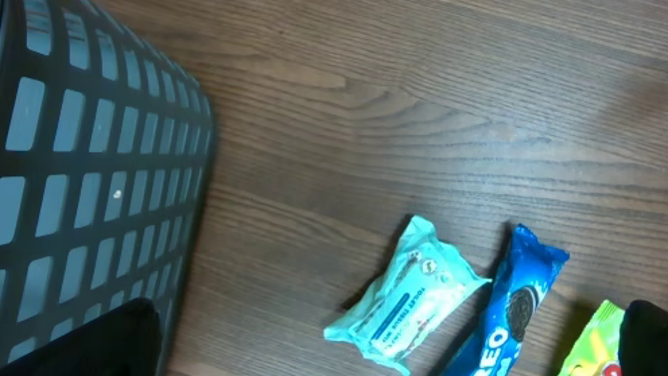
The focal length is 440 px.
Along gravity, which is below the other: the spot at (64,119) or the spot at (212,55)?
the spot at (212,55)
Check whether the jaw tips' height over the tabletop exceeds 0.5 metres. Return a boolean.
false
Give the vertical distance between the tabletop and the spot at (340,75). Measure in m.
0.000 metres
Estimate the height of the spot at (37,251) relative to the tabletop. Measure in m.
0.207 metres
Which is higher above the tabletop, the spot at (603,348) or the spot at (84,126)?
the spot at (84,126)
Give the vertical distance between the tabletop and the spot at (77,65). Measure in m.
0.206 metres
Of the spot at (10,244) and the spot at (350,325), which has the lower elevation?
the spot at (350,325)
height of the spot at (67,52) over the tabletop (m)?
0.211 metres
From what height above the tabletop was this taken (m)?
0.387 metres
